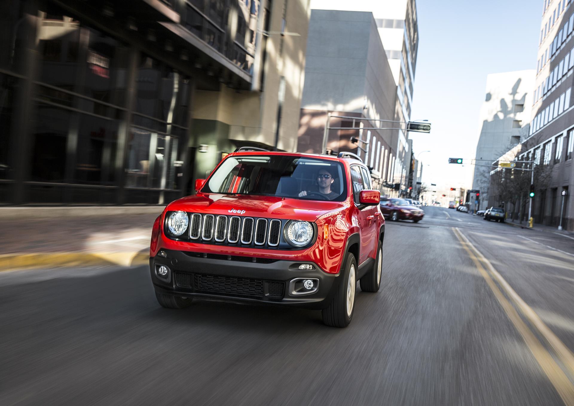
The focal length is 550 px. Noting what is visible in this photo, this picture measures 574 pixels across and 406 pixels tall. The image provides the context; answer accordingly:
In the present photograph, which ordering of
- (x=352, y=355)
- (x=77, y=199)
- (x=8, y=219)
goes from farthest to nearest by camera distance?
(x=77, y=199) → (x=8, y=219) → (x=352, y=355)

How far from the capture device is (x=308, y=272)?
486 centimetres

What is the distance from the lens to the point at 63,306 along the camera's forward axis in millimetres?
5668

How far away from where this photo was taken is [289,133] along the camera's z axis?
31.4 m

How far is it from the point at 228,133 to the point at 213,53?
687 centimetres

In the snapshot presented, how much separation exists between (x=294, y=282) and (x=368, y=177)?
11.3ft

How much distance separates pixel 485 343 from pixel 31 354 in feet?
13.5

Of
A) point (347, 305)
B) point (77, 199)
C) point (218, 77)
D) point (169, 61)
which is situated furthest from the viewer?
point (218, 77)

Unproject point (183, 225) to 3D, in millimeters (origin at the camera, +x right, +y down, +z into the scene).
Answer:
(-970, 208, 5125)

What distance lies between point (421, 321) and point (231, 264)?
2.53m

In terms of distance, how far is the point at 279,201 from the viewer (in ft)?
17.7

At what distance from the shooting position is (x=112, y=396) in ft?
10.9

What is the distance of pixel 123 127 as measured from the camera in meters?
16.8

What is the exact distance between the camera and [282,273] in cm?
477

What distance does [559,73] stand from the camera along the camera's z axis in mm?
60438

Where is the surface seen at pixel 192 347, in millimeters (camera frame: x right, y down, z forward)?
(-766, 1178, 4445)

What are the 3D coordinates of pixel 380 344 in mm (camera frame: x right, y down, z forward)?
(862, 1307, 5035)

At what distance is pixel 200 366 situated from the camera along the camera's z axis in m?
4.02

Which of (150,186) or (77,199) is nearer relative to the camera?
(77,199)

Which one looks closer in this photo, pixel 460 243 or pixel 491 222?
pixel 460 243

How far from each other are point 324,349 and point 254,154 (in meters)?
2.63

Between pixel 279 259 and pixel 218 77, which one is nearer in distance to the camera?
pixel 279 259

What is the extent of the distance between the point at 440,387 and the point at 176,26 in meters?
14.7
